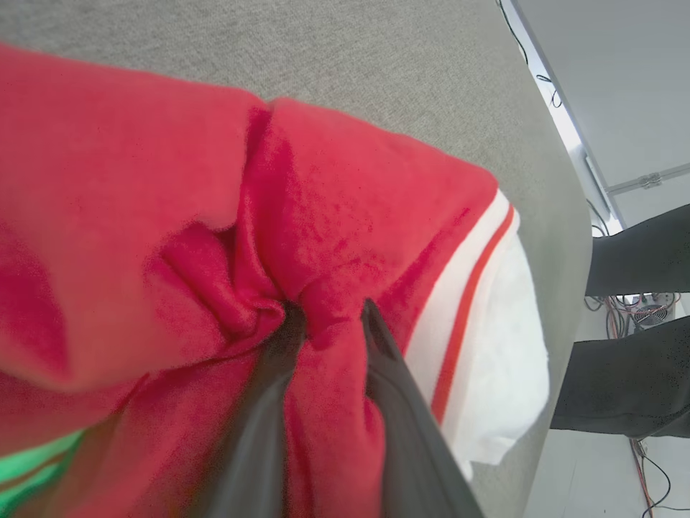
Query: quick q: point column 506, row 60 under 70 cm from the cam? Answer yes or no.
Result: yes
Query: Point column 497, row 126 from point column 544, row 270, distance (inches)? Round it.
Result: 5 in
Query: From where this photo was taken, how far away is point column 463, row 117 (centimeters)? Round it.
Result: Looks like 25 cm.
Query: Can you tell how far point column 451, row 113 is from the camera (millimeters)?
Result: 240 mm.
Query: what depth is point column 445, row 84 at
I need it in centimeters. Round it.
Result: Its depth is about 24 cm.
